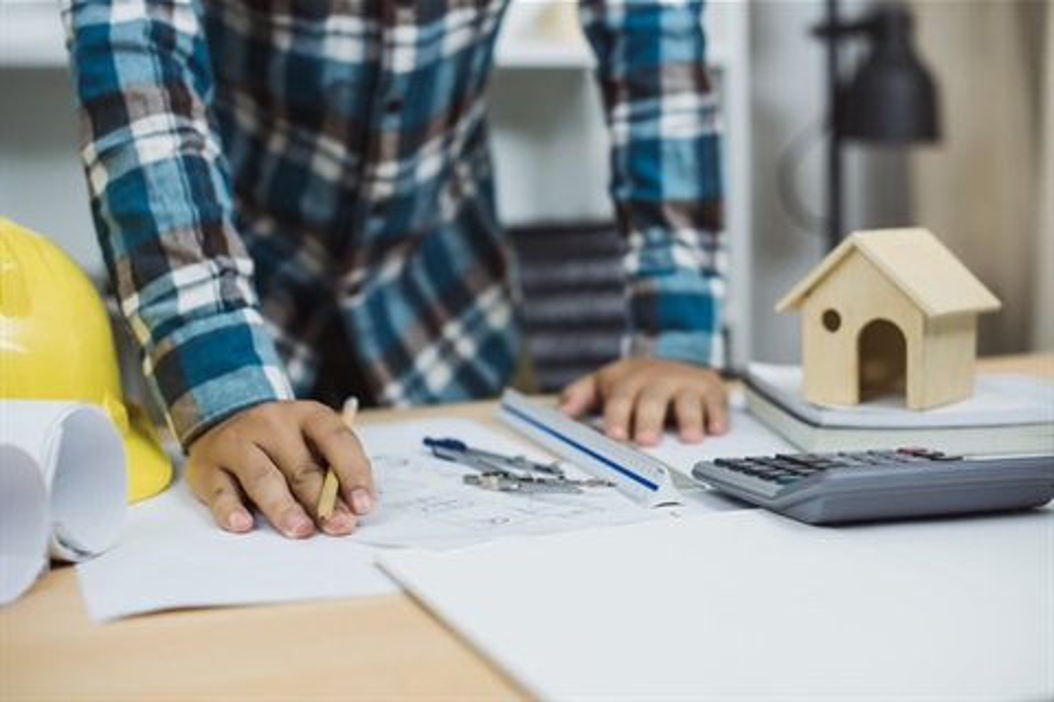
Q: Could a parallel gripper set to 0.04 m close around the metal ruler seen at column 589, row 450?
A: Yes.
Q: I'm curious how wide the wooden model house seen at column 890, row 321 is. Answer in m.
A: 0.129 m.
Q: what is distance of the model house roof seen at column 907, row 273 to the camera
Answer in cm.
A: 132.7 cm.
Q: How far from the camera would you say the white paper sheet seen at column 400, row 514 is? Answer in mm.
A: 1207 mm.
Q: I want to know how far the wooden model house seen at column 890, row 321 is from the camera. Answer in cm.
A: 136.2 cm.
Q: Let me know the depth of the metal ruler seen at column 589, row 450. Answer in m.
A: 1.321 m.
